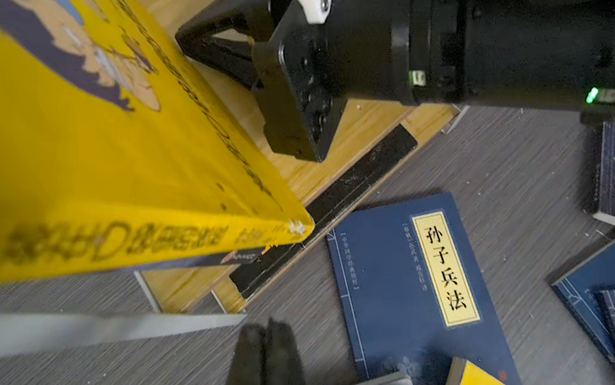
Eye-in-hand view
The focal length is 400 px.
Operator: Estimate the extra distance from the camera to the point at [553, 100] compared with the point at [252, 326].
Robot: 48 millimeters
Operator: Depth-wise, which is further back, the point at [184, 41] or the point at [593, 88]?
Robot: the point at [184, 41]
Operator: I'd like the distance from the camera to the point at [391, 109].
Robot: 232 millimeters
